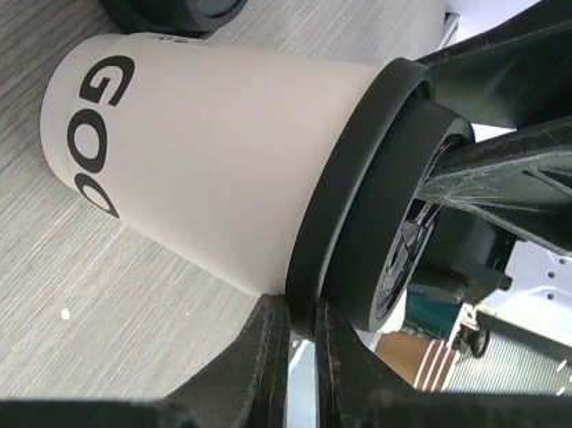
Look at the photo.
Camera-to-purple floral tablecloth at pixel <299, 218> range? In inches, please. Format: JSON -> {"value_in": null}
